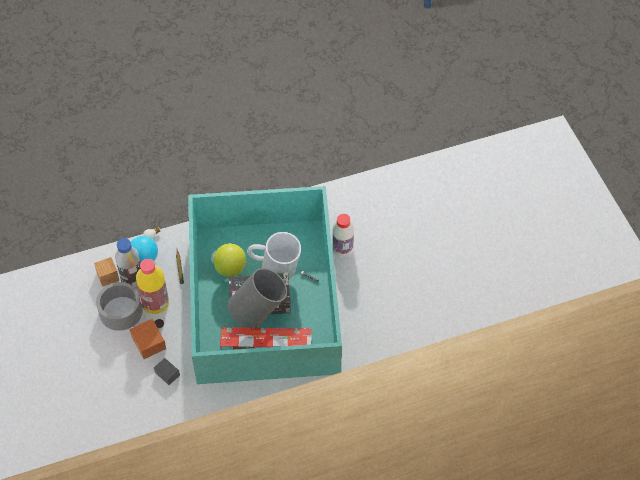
The 3D distance between the mug at <279, 253> and the box at <148, 339> comes to 1.1ft.
The 3D distance between the bottle at <343, 236> and the point at <208, 402> comes to 1.5ft.
The 3D distance between the point at <338, 352> and the point at <549, 421> comes to 1.5ft.
The 3D distance between the point at <507, 178> and the point at <1, 227> comes to 5.4ft.
The 3D distance between the point at <297, 232> and the point at <461, 62> comes to 5.1ft.
Measured from the camera, the mug at <279, 253> is 8.5ft away.
The distance between the lens and the box at <148, 339> is 8.2ft.
From where the picture was taken, the bottle at <343, 236> is about 8.5ft away.
